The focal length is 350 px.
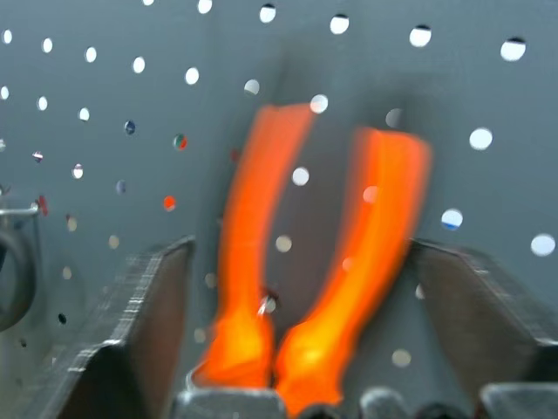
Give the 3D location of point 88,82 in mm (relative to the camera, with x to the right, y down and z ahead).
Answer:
(-84, -58, 153)

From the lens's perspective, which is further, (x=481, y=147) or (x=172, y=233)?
(x=172, y=233)

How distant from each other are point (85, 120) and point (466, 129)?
0.156 m

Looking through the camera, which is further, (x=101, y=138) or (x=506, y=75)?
(x=101, y=138)

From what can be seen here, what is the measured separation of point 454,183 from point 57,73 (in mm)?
175

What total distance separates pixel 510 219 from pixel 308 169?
0.068 metres

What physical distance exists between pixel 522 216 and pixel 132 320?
11.4 centimetres

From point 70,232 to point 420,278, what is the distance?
15.7 centimetres

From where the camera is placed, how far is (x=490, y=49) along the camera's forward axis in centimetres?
10.6

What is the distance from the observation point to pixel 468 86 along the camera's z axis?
0.356 ft

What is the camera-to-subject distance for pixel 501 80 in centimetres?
10.6

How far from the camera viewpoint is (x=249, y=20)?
0.128 metres

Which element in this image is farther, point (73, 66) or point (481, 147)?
point (73, 66)

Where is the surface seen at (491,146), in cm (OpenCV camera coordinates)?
(6.8, -2.0, 10.8)

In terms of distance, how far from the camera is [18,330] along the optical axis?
0.185 m

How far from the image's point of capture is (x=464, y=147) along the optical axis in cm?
11.0

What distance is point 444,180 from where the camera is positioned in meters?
0.112

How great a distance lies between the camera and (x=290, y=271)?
13.2 centimetres

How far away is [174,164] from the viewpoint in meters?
0.144

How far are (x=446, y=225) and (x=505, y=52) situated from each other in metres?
0.056

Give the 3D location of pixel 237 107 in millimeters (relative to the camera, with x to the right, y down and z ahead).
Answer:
(-14, -40, 134)
